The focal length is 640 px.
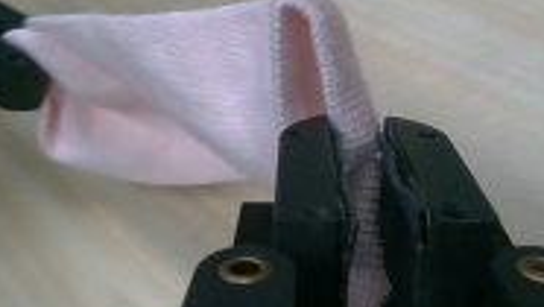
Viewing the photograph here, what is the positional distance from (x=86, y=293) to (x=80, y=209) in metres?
0.035

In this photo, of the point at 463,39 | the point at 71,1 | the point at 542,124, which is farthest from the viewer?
the point at 71,1

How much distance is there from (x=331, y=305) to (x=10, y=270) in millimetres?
195

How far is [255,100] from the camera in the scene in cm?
12.3

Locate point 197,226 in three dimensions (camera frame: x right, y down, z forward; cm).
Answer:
(-2.5, 2.4, 21.5)

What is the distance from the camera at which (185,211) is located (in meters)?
0.219

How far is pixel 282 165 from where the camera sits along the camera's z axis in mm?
88

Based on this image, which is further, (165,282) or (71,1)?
(71,1)

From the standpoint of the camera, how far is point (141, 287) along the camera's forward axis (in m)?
0.213

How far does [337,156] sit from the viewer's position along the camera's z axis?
0.311 feet

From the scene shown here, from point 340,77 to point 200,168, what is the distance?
0.374 ft

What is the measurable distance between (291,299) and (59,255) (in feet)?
0.610

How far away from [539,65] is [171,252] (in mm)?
133

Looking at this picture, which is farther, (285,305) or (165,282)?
(165,282)

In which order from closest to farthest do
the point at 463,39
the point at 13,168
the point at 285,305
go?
the point at 285,305, the point at 463,39, the point at 13,168

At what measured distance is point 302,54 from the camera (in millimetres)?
116

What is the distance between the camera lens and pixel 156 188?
23.0cm

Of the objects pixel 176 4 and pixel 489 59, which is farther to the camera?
pixel 176 4

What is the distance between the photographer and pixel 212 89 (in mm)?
131

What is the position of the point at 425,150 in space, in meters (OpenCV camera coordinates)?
(0.022, 0.000, 0.092)

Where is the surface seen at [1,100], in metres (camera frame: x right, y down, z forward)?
(-0.084, -0.017, 0.202)

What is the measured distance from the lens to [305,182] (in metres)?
0.084

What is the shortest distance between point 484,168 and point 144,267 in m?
0.115
